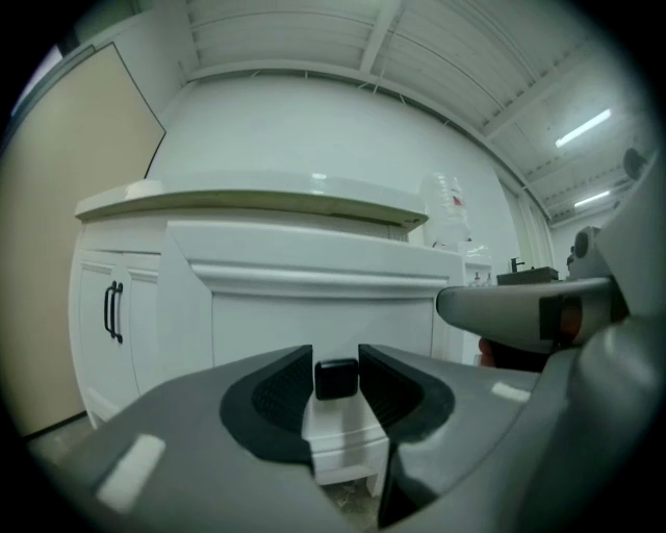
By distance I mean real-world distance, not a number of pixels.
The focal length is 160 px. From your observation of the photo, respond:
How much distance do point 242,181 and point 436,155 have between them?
1.633 m

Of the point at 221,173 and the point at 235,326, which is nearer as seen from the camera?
the point at 235,326

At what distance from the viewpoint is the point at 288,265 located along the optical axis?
0.336 feet

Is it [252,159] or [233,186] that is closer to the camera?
[233,186]

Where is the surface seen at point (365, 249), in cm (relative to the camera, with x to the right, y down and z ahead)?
(2.4, -1.3, 12.0)

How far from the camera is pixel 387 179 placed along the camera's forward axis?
35.20 inches

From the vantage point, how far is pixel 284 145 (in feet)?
2.603

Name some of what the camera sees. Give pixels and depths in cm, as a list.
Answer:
- small black drawer knob (336, 378): 9.0 cm

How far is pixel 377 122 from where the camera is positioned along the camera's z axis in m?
1.014

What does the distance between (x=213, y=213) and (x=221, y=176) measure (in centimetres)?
7.1

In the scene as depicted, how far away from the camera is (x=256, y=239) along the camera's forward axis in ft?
0.327

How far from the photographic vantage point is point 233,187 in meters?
0.212

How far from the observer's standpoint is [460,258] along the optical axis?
13.5 cm

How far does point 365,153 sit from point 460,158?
125.8 cm

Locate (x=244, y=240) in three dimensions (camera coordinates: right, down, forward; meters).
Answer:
(-0.062, -0.017, 0.098)

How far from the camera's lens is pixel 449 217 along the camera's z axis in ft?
2.386

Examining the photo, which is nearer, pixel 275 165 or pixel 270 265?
pixel 270 265

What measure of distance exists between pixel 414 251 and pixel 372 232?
18.0cm
